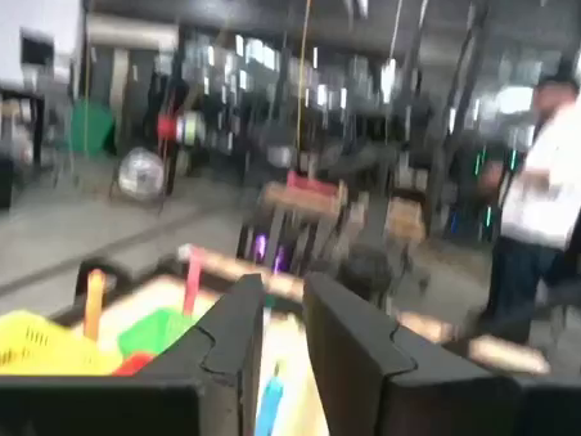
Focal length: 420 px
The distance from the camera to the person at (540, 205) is 6.5 ft.
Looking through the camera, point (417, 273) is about 11.4 ft away.
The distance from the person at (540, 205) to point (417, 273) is 5.2 ft.
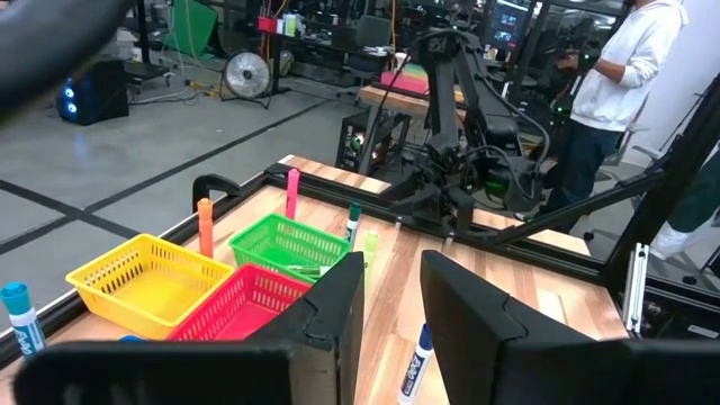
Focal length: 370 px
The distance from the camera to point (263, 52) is 13.9 ft.
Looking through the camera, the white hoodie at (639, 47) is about 5.4 ft away.
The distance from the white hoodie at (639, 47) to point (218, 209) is 6.4 ft.
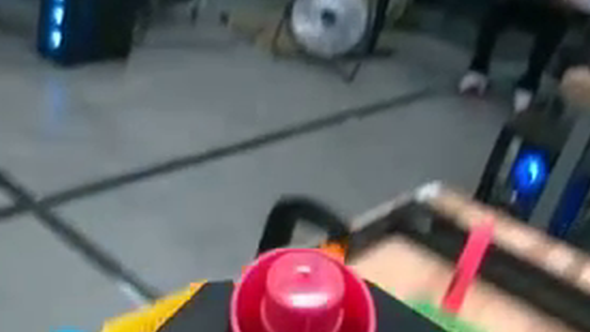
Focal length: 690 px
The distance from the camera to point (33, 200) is 7.5 ft.
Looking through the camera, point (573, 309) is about 2.4 ft away.
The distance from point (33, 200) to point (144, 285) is 1.9 ft.
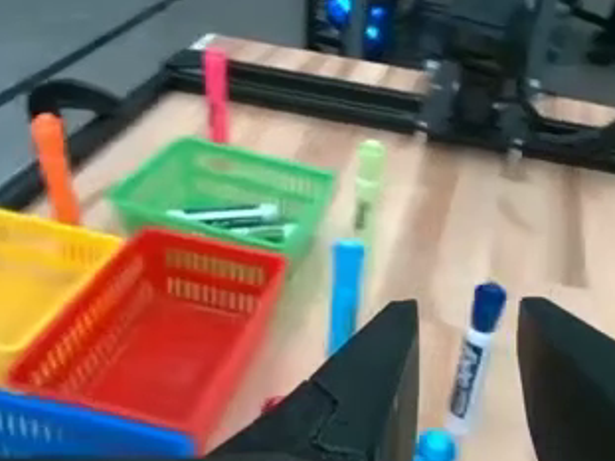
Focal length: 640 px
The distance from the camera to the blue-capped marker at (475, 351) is 1.2 ft.
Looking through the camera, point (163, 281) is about 1.6 ft away.
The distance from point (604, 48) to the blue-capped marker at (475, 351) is 10.3 ft.
